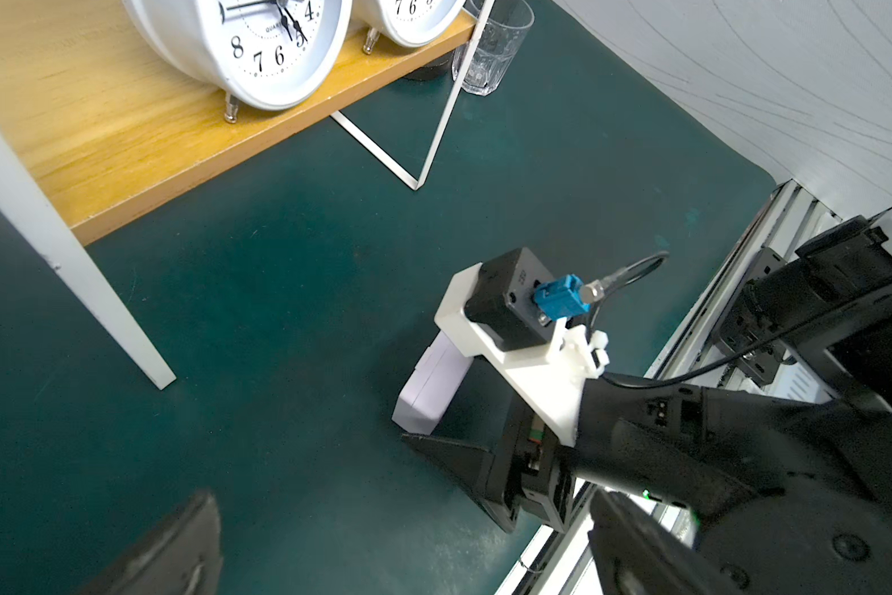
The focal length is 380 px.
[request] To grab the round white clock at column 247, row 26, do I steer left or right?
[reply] Left
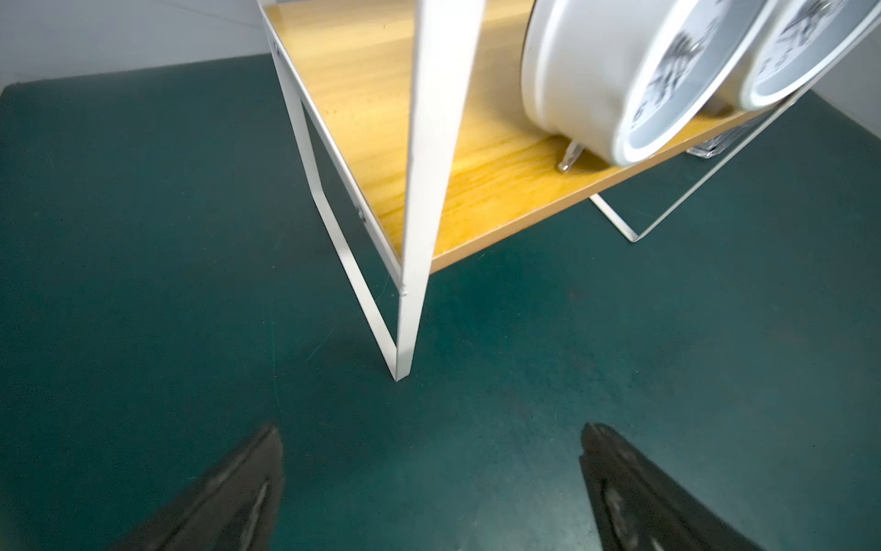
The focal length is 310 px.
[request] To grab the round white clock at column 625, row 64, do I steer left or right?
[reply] Right
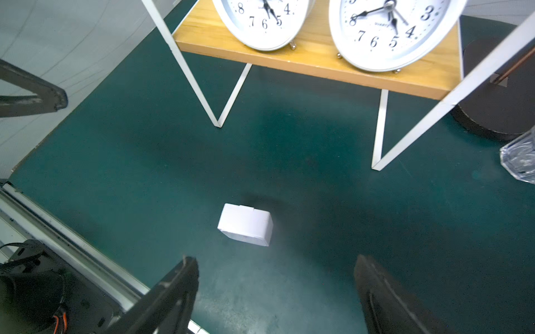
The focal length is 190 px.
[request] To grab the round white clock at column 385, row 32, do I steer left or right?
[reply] Right
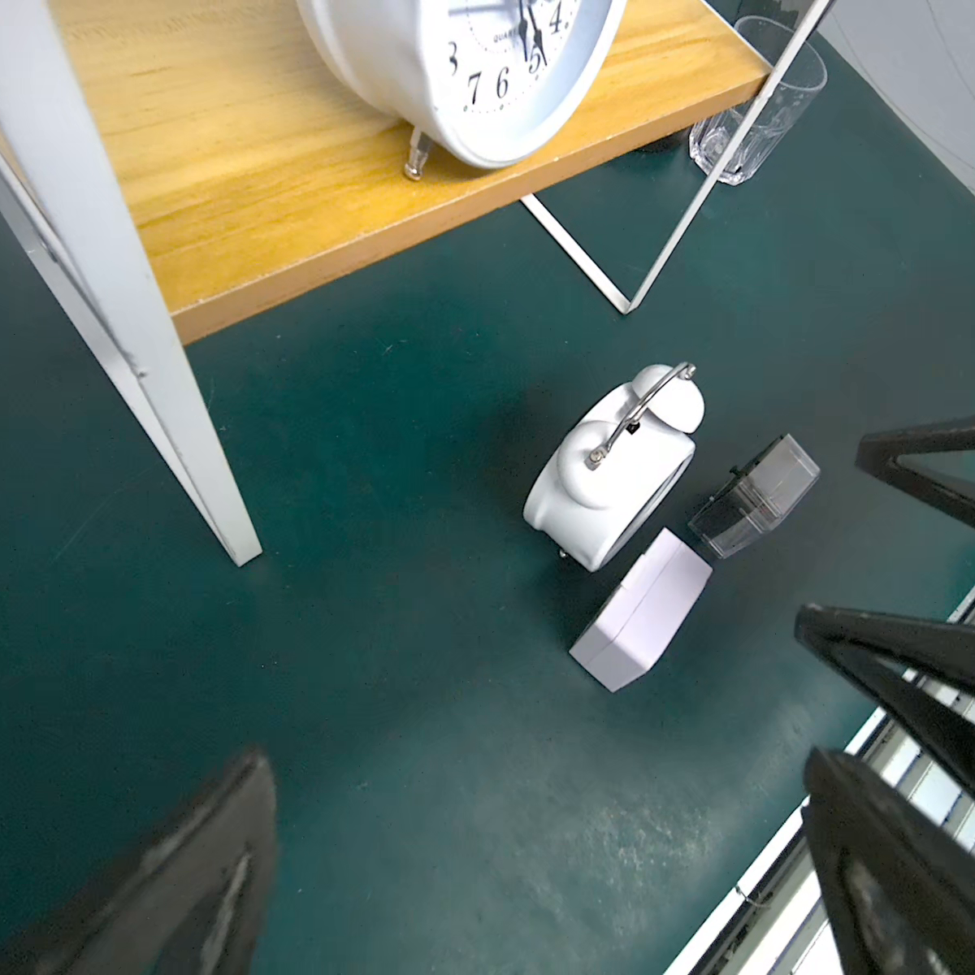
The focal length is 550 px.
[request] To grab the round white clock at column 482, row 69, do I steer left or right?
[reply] Left
